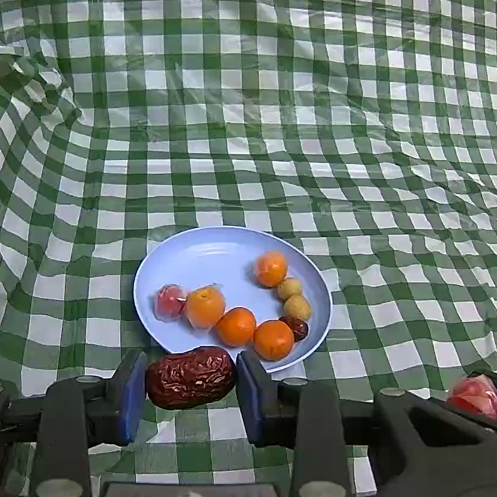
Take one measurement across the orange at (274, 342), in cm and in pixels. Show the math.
True size ≈ 3.8 cm
Edge pixels: (264, 322), (282, 358)
Size in the image = √((282 − 264)² + (358 − 322)²) = 40 px
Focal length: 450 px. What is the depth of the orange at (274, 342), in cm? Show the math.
Depth = focal length × true size ÷ size in the image = 450 × 3.8 ÷ 40 = 42.8 cm
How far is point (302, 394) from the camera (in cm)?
9.8
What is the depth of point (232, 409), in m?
0.368
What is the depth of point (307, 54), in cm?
67.4
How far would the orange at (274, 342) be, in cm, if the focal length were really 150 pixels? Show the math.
Depth = focal length × true size ÷ size in the image = 150 × 3.8 ÷ 40 = 14.2 cm
